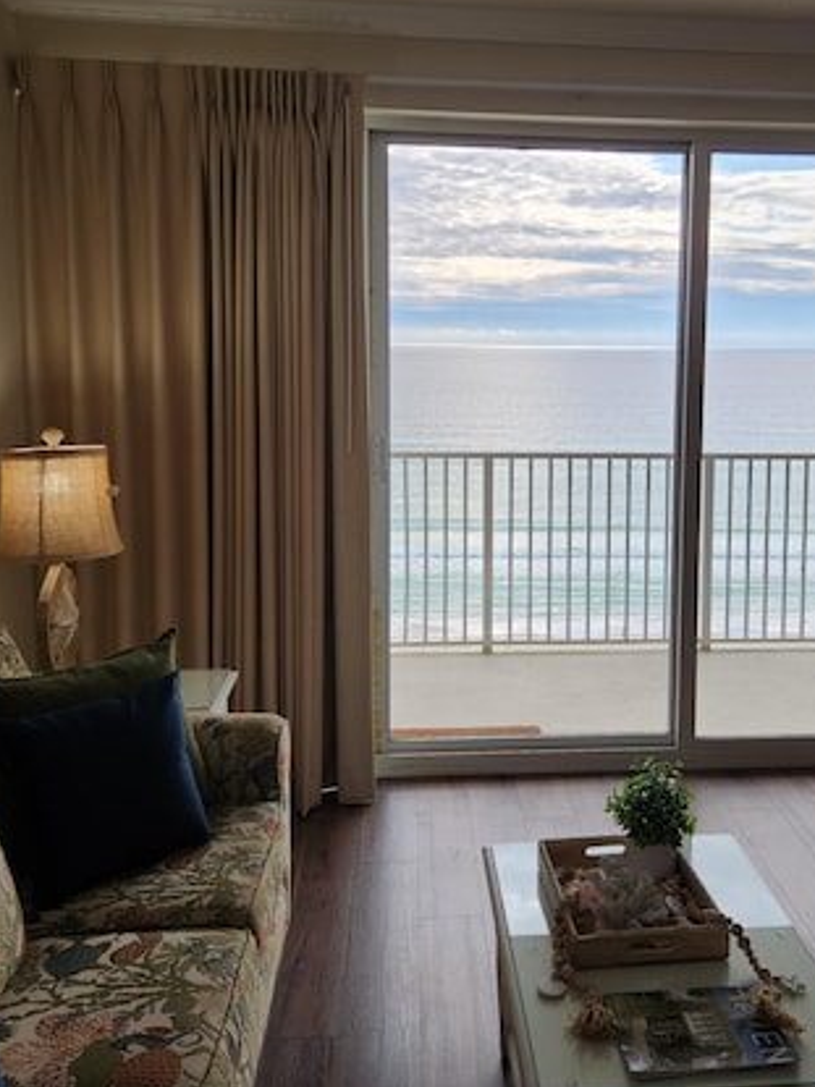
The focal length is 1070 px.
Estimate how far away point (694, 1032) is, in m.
1.766
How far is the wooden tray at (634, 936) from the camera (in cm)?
196.0
